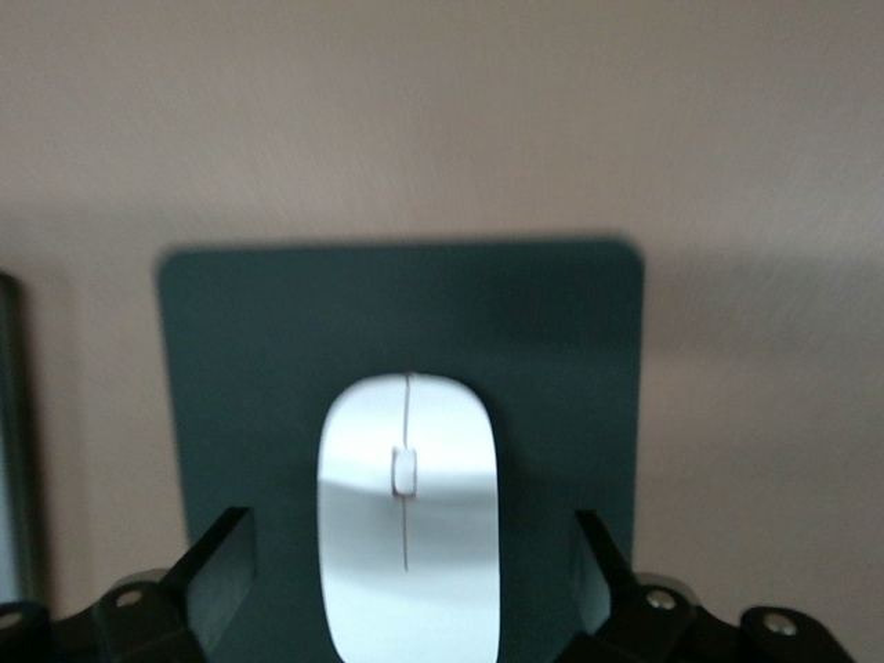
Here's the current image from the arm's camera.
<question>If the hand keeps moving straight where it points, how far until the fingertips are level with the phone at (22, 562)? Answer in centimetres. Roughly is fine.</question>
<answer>around 3 cm</answer>
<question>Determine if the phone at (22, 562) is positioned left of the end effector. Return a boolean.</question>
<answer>true</answer>
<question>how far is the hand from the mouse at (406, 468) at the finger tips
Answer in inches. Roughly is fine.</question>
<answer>around 1 in</answer>
